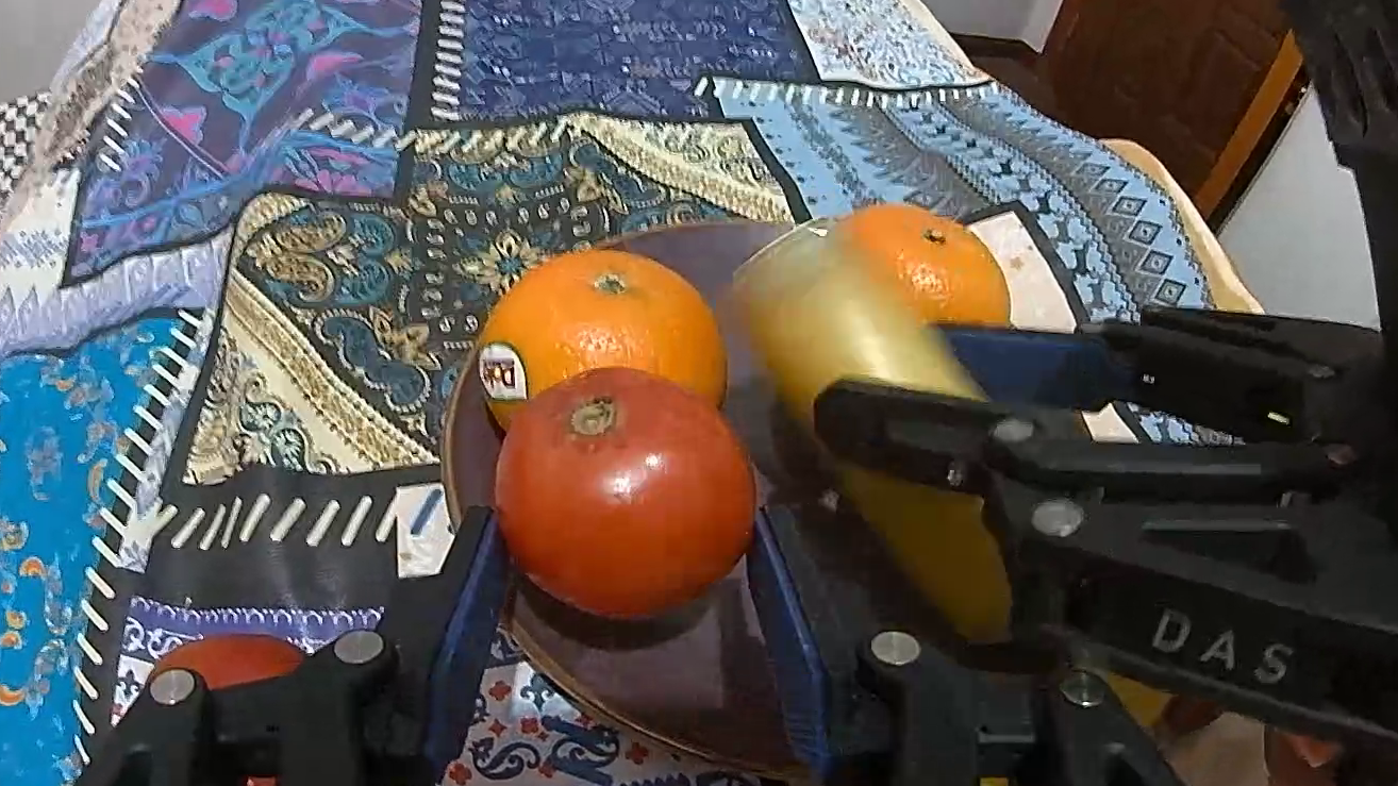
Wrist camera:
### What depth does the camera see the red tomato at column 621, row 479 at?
about 103 mm

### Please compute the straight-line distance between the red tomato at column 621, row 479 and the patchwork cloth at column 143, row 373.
about 189 mm

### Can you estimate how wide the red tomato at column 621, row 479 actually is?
about 44 mm

